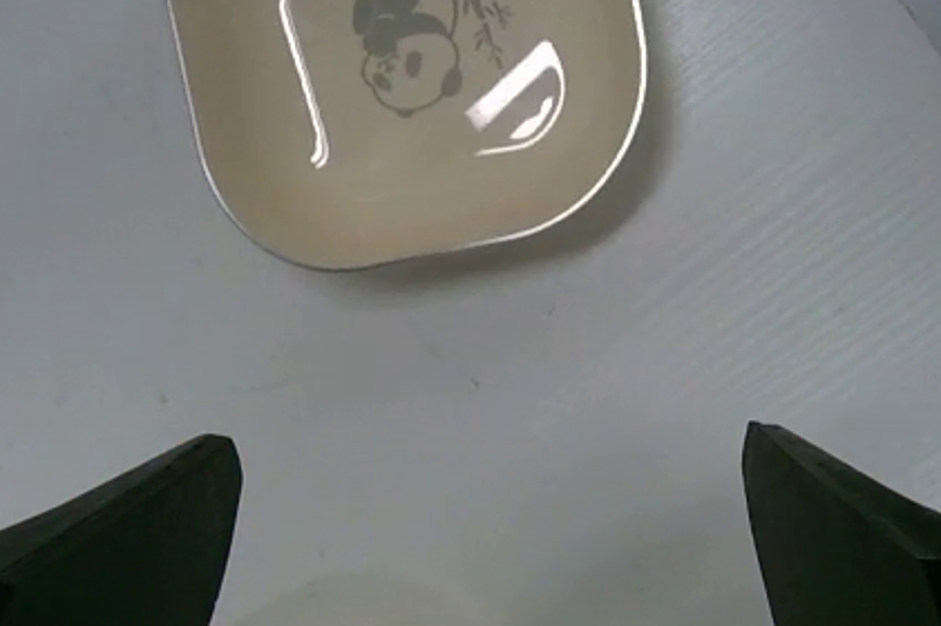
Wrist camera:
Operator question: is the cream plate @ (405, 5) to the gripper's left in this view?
yes
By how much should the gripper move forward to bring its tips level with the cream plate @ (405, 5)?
18.8 cm from the fingertips.
